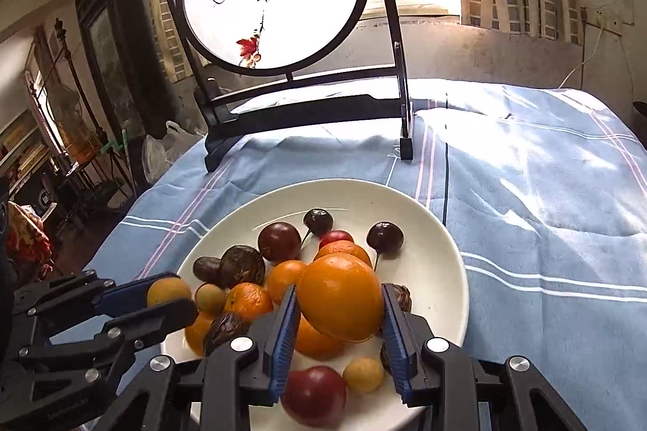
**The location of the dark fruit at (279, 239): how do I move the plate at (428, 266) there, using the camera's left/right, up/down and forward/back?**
Left 122 mm, up 20 mm, forward 27 mm.

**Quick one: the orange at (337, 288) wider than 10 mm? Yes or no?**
Yes.

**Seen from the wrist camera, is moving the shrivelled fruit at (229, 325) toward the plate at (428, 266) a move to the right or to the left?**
Right.

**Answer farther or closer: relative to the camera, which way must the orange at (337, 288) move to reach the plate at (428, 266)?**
Farther.

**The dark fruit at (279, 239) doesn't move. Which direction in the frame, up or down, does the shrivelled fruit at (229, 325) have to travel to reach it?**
Up.

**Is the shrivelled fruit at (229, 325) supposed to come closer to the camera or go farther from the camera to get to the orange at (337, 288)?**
Closer.

